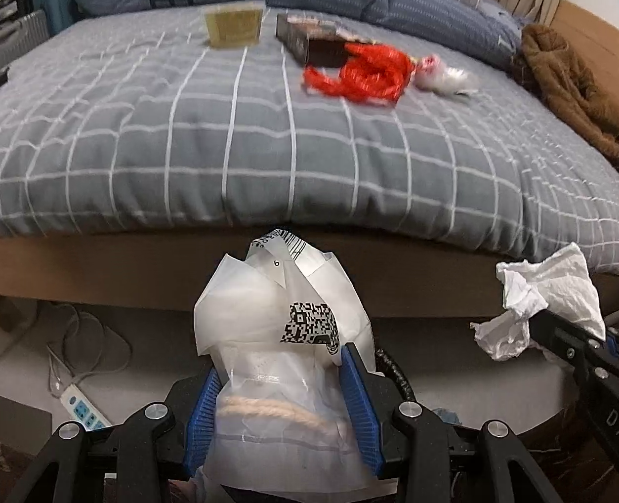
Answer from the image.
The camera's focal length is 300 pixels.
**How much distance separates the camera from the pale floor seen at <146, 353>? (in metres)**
Roughly 0.578 metres.

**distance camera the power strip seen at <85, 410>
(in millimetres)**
Around 446 millimetres.

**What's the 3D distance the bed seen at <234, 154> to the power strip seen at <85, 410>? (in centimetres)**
It's about 62.3 centimetres.

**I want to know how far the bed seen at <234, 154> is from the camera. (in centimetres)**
21.3 centimetres.

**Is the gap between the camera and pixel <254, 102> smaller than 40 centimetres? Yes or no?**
yes

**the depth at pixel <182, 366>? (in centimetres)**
That's 57.8 centimetres.

